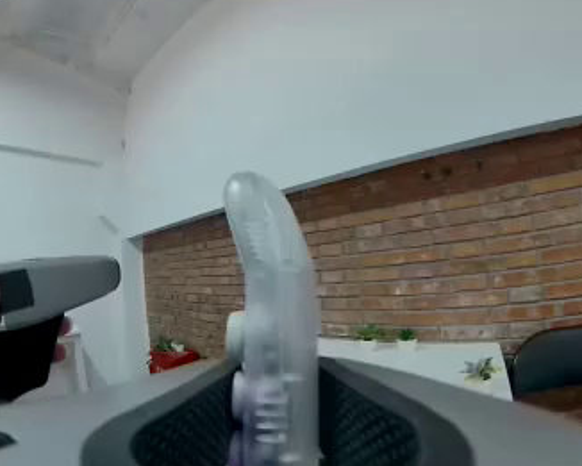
Question: From this vantage point, how far off is the calculator at x=268, y=390?
Answer: About 8.8 centimetres.

Question: What depth does the camera see the table at x=413, y=354 at?
Answer: About 84.3 centimetres.

Question: What's the range from the camera to the spot at x=377, y=224?
Answer: About 104.6 centimetres.

Question: Straight-line distance, the spot at x=350, y=145 to the table at x=413, y=354?
Answer: About 77.6 centimetres.

